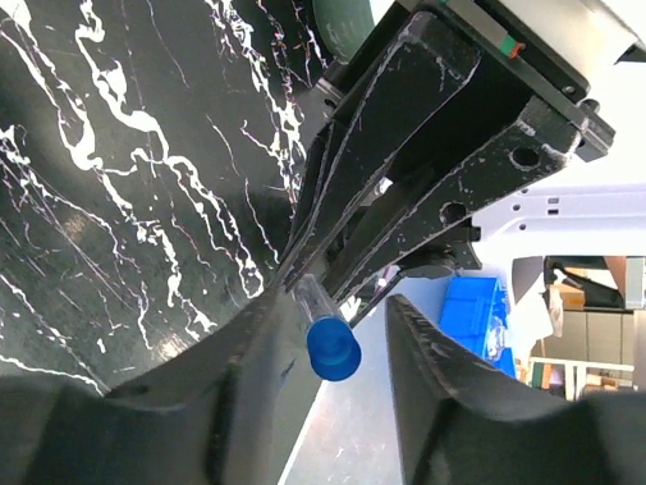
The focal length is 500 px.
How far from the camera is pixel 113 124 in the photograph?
0.965 ft

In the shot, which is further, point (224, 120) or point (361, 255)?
point (224, 120)

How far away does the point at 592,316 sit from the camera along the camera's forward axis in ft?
11.49

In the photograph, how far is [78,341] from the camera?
0.903ft

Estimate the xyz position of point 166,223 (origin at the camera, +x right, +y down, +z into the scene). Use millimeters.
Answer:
(-101, -13, 329)

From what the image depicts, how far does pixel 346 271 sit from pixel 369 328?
41.8 centimetres

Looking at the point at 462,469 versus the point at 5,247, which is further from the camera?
the point at 5,247

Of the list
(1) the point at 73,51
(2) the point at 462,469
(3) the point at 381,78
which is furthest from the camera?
(1) the point at 73,51

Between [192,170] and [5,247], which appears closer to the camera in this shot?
[5,247]

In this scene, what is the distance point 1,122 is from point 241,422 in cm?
22.9

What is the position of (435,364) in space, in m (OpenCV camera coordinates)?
(0.020, 0.022, 0.089)

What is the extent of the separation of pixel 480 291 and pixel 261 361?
2.556 ft

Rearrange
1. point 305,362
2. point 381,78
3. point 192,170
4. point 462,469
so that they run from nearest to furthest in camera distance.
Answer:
point 462,469 → point 381,78 → point 192,170 → point 305,362

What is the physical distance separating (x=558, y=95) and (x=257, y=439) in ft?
0.40

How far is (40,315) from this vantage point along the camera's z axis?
25.7 cm

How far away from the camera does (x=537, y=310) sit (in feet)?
3.40

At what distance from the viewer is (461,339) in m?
0.78

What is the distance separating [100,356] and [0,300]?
0.213 feet

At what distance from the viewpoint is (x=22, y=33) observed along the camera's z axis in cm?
25.0

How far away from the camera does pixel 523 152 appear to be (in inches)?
5.60

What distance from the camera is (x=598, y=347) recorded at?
3.48 meters

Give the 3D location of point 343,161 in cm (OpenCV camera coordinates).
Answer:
(0.7, -2.7, 16.7)

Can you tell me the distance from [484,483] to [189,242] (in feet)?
1.02
